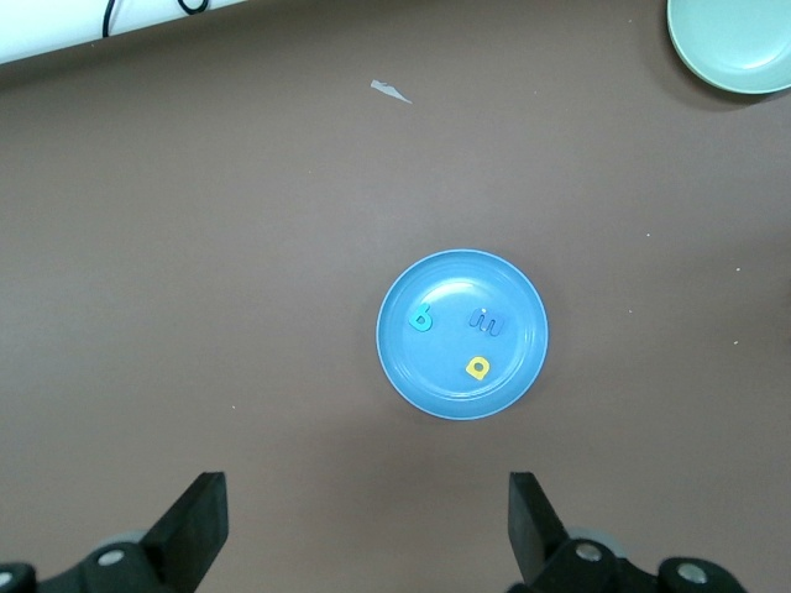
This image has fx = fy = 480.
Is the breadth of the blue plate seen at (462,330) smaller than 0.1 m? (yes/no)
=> no
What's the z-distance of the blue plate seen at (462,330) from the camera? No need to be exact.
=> 0.57 m
